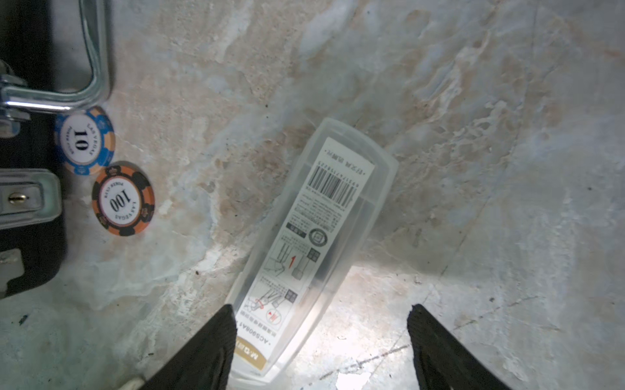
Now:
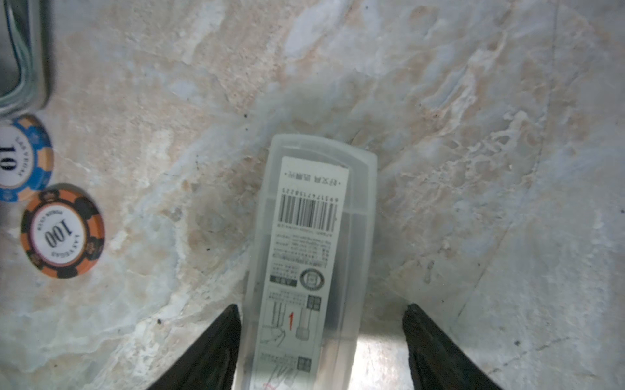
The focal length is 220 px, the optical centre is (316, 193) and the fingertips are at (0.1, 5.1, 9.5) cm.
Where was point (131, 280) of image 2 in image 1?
[175, 239]
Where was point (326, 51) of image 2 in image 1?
[334, 50]
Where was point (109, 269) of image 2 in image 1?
[158, 230]
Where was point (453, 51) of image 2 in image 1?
[443, 49]
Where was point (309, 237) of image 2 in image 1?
[326, 205]
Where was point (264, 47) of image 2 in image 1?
[282, 48]
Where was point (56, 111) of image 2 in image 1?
[117, 102]
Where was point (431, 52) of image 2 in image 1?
[423, 50]
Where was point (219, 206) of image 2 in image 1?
[244, 181]
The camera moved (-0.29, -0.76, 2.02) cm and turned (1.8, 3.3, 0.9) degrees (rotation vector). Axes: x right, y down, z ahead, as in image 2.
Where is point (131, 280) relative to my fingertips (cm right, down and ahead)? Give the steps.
In image 1: (175, 239)
Lens distortion: small
Without the rotation = (175, 239) rotated by (-1.8, -3.3, -0.9) degrees = (156, 251)
Parallax in y = 251 - 280 = -29 px
Pixels from centre = 251 - 193 = 58 px
Depth = (focal length × move down - pixels from centre × move ahead) / parallax = (220 × (-0.76) - 58 × 2.02) / (-29) = (-167.2 - 117.16) / (-29) = -284.36 / (-29) = 9.8 cm
Right of the camera ≈ -8.3 cm
Down from the camera ≈ 3.7 cm
Offset = (right, down, depth) - fingertips = (-8.3, 3.7, 9.8) - (0.1, 5.1, 9.5) = (-8.4, -1.4, 0.3) cm
Between the fingers? no
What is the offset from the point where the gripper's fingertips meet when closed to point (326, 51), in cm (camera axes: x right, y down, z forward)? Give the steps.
In image 1: (334, 50)
Lens distortion: small
Without the rotation = (334, 50) rotated by (-1.8, -3.3, -0.9) degrees = (319, 60)
Parallax in y = 60 - 51 = 9 px, too small to triangulate
Depth by eye ≈ 9.3 cm
Right of the camera ≈ 0.4 cm
Down from the camera ≈ -5.6 cm
Offset = (right, down, depth) - fingertips = (0.4, -5.6, 9.3) - (0.1, 5.1, 9.5) = (0.3, -10.7, -0.2) cm
Between the fingers? no
